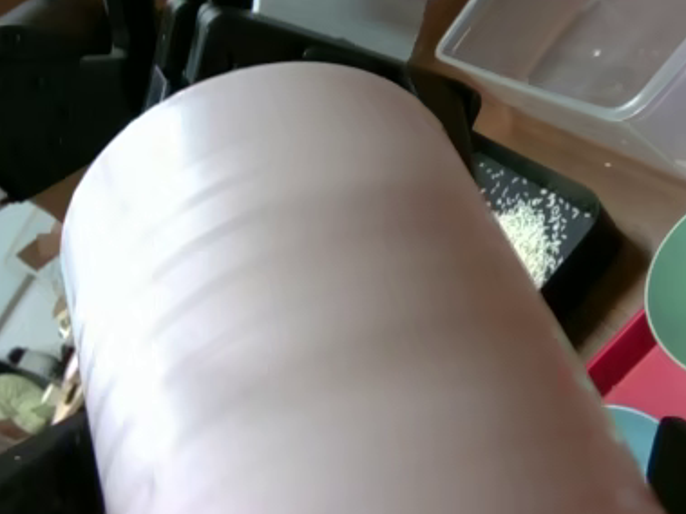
What's the depth to the surface at x=286, y=449? Use millimeters.
=> Approx. 66 mm
Which is nearer to us in this shot, the surface at x=641, y=234 or the surface at x=493, y=109?
=> The surface at x=641, y=234
camera distance: the surface at x=91, y=154 less than the surface at x=433, y=241?
=> No
how far away is the surface at x=433, y=189 from the camera in this shot
Use millimeters.
=> Approx. 87 mm
